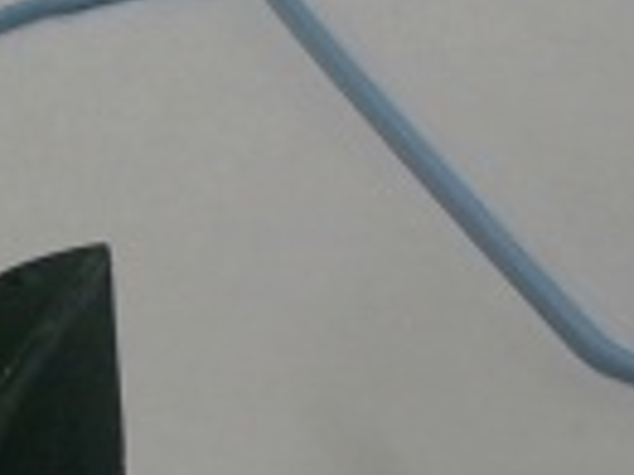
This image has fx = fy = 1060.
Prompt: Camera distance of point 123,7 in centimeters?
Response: 26.2

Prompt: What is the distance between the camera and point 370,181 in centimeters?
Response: 22.1

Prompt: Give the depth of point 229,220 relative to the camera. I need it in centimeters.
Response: 22.3

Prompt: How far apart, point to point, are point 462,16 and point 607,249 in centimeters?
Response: 6.9

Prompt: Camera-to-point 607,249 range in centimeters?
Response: 20.3

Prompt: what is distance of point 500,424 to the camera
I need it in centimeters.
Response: 18.8

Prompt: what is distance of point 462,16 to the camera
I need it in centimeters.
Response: 24.2

